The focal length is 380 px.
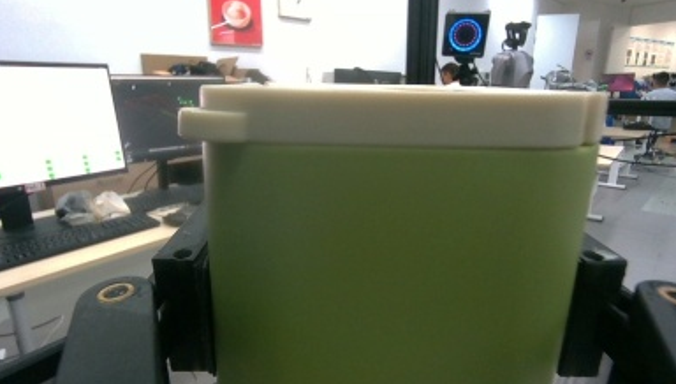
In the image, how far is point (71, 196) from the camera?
127.7cm

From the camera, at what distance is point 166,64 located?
2.706 meters

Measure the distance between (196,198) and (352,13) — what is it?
9.692ft

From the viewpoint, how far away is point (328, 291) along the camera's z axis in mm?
63

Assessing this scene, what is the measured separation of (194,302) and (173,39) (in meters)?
3.109

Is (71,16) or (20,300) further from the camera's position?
(71,16)

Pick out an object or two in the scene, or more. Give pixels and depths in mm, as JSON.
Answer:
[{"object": "container", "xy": [395, 240], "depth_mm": 61}]

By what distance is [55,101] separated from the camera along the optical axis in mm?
1111

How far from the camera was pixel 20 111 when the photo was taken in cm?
105.3

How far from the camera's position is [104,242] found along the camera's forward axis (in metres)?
1.100

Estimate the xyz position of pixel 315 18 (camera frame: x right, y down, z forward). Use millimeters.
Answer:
(-201, -1581, 3458)

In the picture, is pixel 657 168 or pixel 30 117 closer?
pixel 30 117

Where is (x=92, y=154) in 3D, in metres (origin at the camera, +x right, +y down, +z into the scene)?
(-0.793, -0.122, 1.206)

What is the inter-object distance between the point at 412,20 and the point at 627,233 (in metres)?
2.633

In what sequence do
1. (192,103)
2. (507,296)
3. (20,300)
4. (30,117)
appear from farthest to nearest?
(192,103) > (20,300) > (30,117) > (507,296)

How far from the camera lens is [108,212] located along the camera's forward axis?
1269 millimetres

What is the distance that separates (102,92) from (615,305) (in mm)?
1437

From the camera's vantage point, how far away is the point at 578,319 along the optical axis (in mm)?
75
